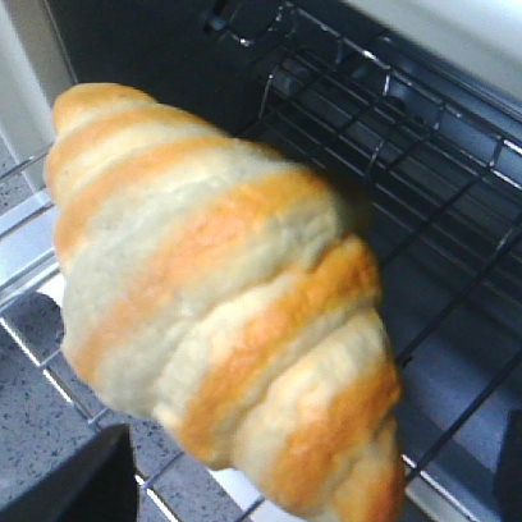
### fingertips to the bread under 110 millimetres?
yep

